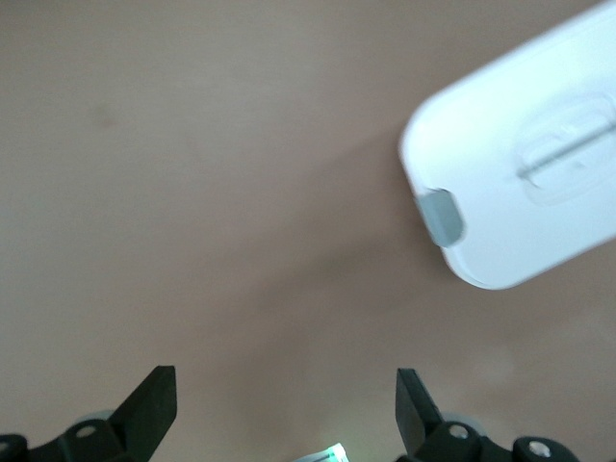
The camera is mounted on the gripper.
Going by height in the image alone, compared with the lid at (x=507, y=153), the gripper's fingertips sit lower.
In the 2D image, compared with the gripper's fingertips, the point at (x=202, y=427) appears lower.
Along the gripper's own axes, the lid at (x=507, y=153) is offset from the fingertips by 8.8 inches right, 5.1 inches up and 9.9 inches forward.
